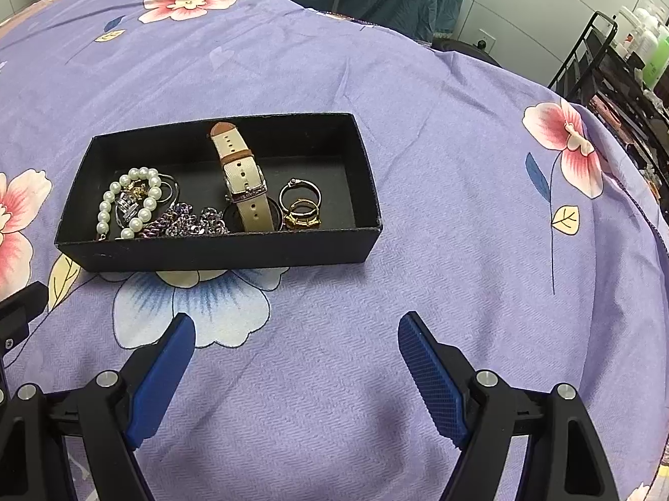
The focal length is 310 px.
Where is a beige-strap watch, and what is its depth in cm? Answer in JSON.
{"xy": [246, 187], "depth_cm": 15.5}
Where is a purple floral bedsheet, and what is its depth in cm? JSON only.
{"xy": [527, 239], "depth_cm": 19.3}
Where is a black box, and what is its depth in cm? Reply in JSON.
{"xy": [319, 148], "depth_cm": 22.6}
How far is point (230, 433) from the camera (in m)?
0.14
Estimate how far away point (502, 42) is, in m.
0.90
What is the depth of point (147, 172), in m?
0.21
